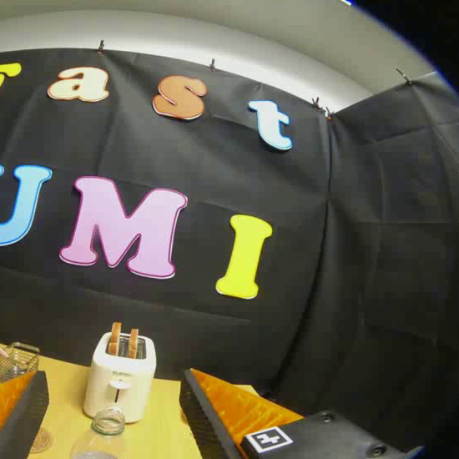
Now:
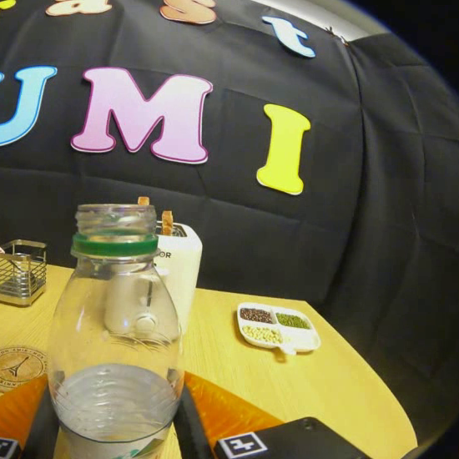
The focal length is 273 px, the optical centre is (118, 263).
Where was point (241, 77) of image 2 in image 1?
[215, 184]
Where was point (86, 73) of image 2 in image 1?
[77, 182]
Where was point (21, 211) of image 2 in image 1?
[14, 308]
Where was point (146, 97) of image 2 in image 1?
[127, 213]
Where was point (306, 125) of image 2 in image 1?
[268, 232]
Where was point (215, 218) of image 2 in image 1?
[176, 324]
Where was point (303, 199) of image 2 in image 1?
[256, 302]
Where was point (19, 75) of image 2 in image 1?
[18, 172]
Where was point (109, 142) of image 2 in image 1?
[92, 256]
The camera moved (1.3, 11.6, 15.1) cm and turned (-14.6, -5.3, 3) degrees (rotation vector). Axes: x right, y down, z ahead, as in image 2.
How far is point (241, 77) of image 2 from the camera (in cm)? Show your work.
Match in image 1: (215, 184)
Lens distortion: too large to triangulate
Depth by eye ≈ 52.5 cm
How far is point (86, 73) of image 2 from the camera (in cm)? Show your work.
Match in image 1: (77, 182)
Lens distortion: too large to triangulate
Depth by eye ≈ 55.8 cm
